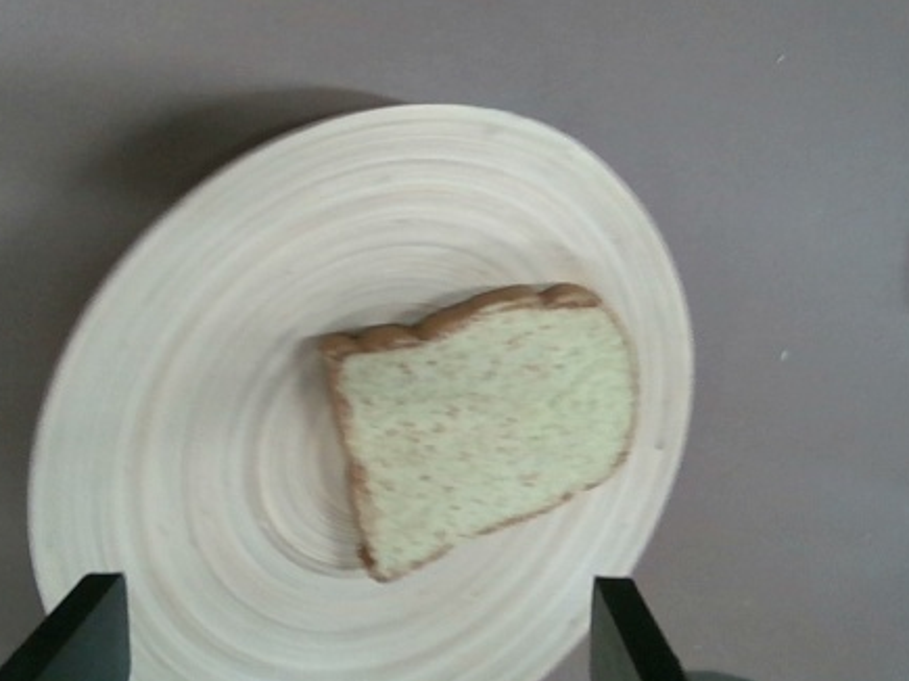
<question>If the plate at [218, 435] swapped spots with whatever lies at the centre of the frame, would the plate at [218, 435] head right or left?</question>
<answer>right</answer>
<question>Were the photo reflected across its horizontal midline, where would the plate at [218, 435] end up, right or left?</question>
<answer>left</answer>
